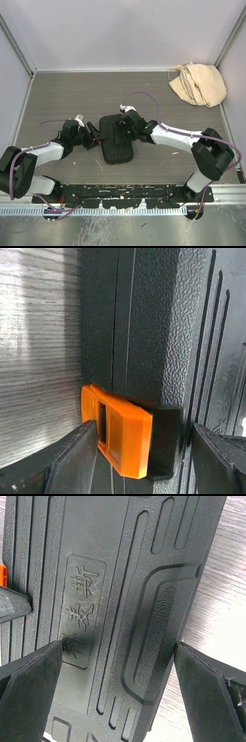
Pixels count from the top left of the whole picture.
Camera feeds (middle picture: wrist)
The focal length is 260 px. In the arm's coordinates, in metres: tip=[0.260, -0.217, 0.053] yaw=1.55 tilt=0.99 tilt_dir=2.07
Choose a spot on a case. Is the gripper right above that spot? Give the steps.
Case: at (201, 336)
Going straight down, the gripper lands at: (143, 426)
Offset right in the image ≈ 0.010 m
Offset up in the image ≈ 0.053 m
Image right, in the arm's axes = (cos(yaw), sin(yaw)) = (cos(1.55), sin(1.55)) = (0.021, 1.000)
Image up, in the arm's axes = (-sin(yaw), cos(yaw)) = (-1.000, 0.021)
Move = offset right × image right + offset up × image up = 0.010 × (0.021, 1.000) + 0.053 × (-1.000, 0.021) = (-0.053, 0.011) m
Goal = tip + move = (0.260, -0.217) + (-0.053, 0.011) = (0.207, -0.206) m
Distance to move = √((-0.053)² + 0.011²) = 0.054 m
Lined up (within 0.02 m)? 0.054 ≥ 0.02, so no
